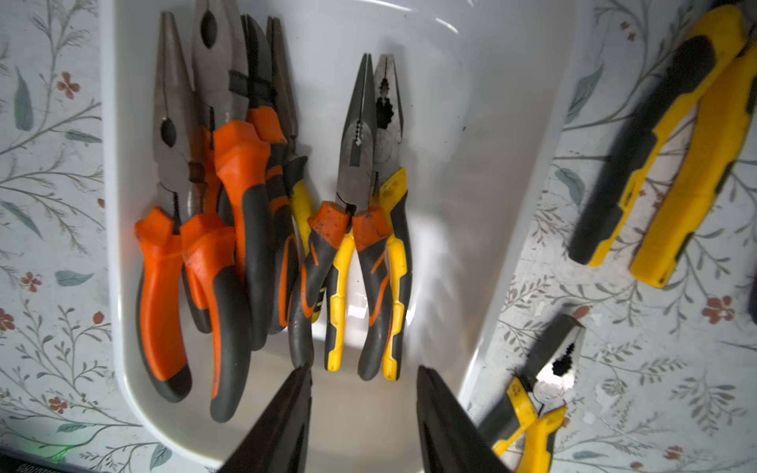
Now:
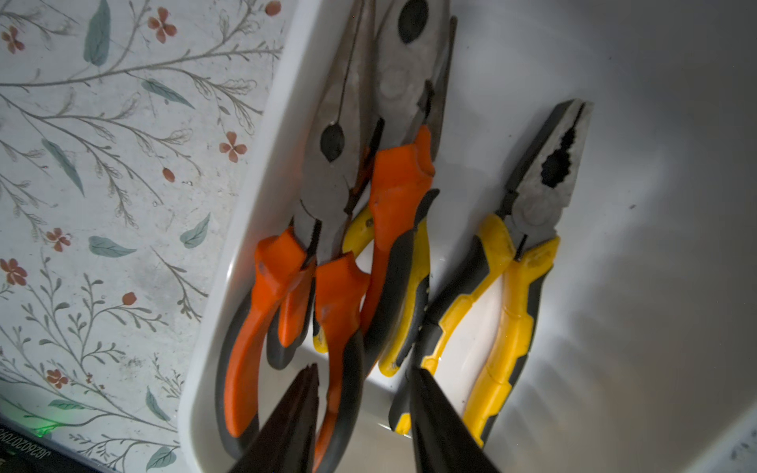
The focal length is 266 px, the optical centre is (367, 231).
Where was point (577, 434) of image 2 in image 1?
[452, 322]
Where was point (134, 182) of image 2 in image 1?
[78, 217]
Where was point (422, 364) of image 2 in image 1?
[332, 304]
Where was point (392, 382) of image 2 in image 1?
[322, 332]
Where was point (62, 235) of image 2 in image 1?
[34, 277]
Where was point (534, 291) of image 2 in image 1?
[397, 217]
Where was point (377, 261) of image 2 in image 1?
[234, 214]
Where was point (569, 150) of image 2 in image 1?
[388, 96]
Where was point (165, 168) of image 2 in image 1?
[98, 199]
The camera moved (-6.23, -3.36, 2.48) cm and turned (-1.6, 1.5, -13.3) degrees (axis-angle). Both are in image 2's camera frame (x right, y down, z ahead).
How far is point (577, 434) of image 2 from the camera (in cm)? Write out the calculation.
Match in image 1: (452, 322)
Lens distortion: small, but non-square pixels can throw off triangulation
Depth ≈ 11.6 cm
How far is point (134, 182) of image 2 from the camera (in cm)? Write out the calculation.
Match in image 1: (78, 217)
Lens distortion: small
Without the rotation = (78, 217) rotated by (1.6, -1.5, 13.3) degrees = (73, 140)
Disparity in x = 73 − 134 = -61 px
Pixels from centre = 73 − 367 = -294 px
Depth = (focal length × move right − pixels from centre × move ahead) / disparity = (266 × (-6.23) − (-294) × 2.48) / (-61) = (-1657.18 − (-729.12)) / (-61) = -928.06 / (-61) = 15.2 cm
